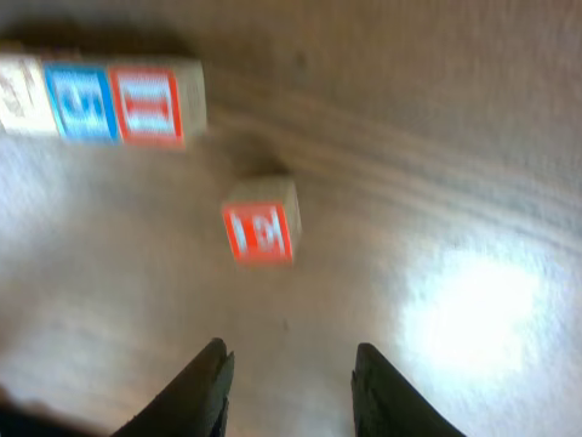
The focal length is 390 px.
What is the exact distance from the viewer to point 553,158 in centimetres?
17.6

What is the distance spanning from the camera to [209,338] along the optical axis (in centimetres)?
27.3

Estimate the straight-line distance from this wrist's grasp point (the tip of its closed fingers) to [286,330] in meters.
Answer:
0.166

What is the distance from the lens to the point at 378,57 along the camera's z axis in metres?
0.168

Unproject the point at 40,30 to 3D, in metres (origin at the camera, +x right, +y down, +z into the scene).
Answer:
(-0.121, -0.090, 0.187)

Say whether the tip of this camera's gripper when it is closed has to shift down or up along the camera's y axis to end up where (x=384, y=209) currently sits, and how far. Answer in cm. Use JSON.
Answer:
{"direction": "up", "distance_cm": 3.9}

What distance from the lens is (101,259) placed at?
0.253 metres

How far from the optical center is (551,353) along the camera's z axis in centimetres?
22.9

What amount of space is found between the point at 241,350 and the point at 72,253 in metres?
0.130

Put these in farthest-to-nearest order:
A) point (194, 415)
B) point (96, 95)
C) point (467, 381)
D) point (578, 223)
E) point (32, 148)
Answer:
point (467, 381) > point (32, 148) > point (578, 223) > point (96, 95) > point (194, 415)

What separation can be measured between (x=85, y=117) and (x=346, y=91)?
0.381 ft

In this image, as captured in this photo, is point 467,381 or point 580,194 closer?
point 580,194

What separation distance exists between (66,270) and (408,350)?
0.231m

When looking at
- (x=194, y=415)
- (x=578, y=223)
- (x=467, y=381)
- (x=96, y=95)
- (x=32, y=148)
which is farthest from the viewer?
(x=467, y=381)

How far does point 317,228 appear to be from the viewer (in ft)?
0.705

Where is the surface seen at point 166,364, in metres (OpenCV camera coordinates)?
(-0.094, 0.111, 0.296)

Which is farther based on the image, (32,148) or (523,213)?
(32,148)

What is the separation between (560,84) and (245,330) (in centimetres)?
21.8

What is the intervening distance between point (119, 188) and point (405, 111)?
0.160 m

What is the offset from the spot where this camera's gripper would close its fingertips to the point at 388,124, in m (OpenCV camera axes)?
(0.046, -0.078, 0.086)

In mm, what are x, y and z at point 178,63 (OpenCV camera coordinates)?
(-53, -72, 183)

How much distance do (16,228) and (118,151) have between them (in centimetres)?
10.5

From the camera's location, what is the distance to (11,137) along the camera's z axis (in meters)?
0.220

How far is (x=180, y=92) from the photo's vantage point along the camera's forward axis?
0.529 ft

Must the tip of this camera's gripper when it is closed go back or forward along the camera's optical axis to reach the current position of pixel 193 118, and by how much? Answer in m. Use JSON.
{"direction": "forward", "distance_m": 0.082}

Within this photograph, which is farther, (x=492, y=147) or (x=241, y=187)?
(x=241, y=187)

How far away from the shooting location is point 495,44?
0.158 metres
